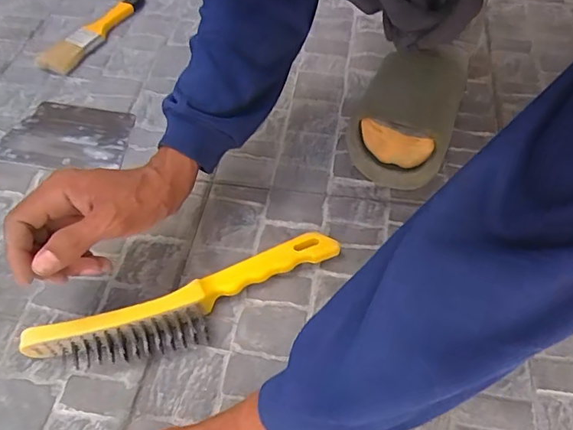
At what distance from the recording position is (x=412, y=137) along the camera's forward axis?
475 mm

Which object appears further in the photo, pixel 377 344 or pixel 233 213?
pixel 233 213

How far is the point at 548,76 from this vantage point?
58.7 centimetres

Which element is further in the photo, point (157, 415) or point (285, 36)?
point (285, 36)

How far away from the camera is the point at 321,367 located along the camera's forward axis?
24.6 centimetres

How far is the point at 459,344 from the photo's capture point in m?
0.20

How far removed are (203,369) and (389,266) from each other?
0.21 metres

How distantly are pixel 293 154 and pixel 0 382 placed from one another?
13.18 inches

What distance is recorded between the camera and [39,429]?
1.140ft

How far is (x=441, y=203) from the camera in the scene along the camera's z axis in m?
0.22

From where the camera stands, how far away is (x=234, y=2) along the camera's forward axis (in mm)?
407

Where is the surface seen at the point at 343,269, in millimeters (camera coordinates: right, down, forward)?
(52, 50, 431)

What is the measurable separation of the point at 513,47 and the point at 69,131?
0.55 metres

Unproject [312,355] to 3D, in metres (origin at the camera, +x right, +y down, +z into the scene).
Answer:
(0.015, 0.077, 0.258)

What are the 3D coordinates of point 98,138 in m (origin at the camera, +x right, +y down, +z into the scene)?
(-0.203, -0.082, 0.541)

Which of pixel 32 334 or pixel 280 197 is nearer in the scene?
pixel 32 334

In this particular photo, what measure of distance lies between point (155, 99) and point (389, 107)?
280mm

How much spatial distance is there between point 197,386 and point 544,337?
26.3 centimetres

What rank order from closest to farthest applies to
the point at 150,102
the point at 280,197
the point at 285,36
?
1. the point at 285,36
2. the point at 280,197
3. the point at 150,102

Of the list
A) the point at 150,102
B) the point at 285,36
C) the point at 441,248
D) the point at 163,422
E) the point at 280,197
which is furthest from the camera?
the point at 150,102

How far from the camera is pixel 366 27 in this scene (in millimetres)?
681

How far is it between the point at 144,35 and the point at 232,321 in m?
0.45

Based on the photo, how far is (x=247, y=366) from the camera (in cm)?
37.5
